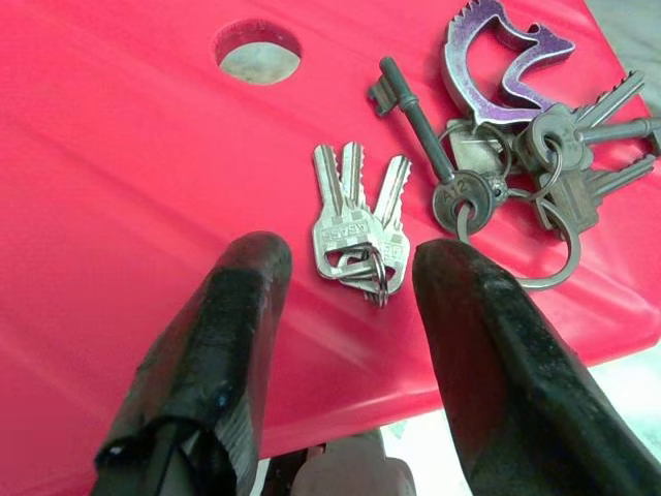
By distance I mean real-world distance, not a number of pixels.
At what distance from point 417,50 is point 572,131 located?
61mm

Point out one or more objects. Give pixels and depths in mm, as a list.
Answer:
- purple clip (496, 57): 148 mm
- dark long-stemmed key (418, 124): 130 mm

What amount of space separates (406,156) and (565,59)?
0.072 metres

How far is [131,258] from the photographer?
0.122 meters

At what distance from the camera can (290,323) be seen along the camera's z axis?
0.115 metres

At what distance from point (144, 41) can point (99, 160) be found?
0.167ft

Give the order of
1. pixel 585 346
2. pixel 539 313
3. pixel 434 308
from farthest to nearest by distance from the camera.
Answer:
pixel 585 346 → pixel 434 308 → pixel 539 313

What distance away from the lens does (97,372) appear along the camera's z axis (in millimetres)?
109

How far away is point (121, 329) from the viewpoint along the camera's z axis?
11.3 centimetres

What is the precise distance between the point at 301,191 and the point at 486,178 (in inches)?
2.18

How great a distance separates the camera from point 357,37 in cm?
15.4

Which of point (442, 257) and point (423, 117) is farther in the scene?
point (423, 117)

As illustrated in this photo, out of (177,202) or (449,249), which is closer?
(449,249)

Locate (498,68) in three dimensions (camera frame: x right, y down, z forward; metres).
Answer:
(0.060, -0.060, 0.146)

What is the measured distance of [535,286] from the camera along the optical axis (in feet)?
0.366

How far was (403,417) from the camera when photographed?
107 millimetres

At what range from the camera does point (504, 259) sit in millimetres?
125

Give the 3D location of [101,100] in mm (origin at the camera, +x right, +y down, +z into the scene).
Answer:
(-78, -48, 143)
